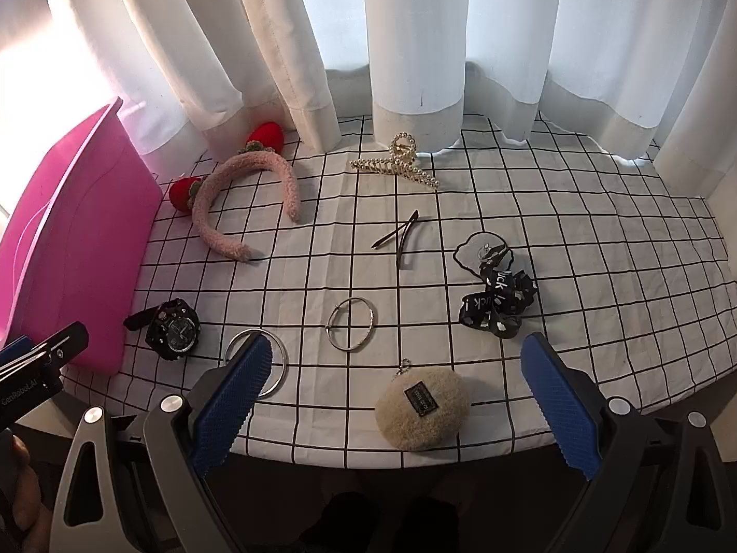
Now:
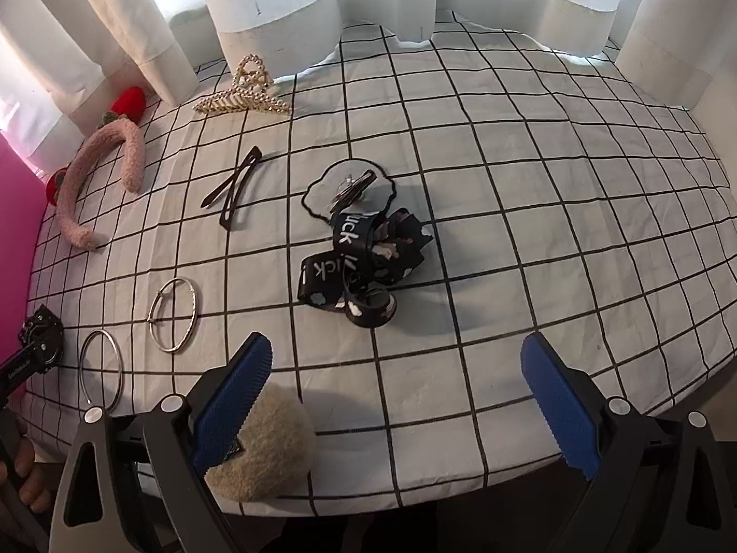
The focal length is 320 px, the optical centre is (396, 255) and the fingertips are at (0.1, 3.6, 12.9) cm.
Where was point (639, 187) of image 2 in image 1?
[657, 263]
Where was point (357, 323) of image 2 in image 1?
[499, 335]
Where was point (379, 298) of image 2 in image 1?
[510, 322]
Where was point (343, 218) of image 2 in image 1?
[496, 273]
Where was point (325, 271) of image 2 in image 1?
[480, 304]
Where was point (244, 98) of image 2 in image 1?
[398, 167]
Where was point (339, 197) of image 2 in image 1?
[488, 259]
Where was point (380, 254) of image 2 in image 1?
[516, 297]
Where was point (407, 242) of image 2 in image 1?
[525, 291]
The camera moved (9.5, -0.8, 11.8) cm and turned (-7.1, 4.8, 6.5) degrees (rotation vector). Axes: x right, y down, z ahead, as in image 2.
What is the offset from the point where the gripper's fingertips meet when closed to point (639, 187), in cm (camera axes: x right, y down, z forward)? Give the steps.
In image 1: (657, 263)
Lens distortion: too large to triangulate
Depth by eye ≈ 20.9 cm
Right of the camera ≈ 20.6 cm
Down from the camera ≈ -5.7 cm
Offset = (right, down, depth) − fingertips = (20.6, -5.7, 20.9) − (0.1, 3.6, 12.9) = (20.5, -9.3, 8.0) cm
Between the fingers? no
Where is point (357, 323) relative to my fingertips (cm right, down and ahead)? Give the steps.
In image 1: (499, 335)
Lens distortion: too large to triangulate
Depth by eye ≈ 16.2 cm
Right of the camera = (x − centre x) × depth ÷ focal length = (357 − 396) × 16.2 ÷ 320 = -2.0 cm
Down from the camera = (y − centre y) × depth ÷ focal length = (323 − 255) × 16.2 ÷ 320 = 3.4 cm
Offset = (right, down, depth) − fingertips = (-2.0, 3.4, 16.2) − (0.1, 3.6, 12.9) = (-2.1, -0.2, 3.3) cm
Between the fingers? no
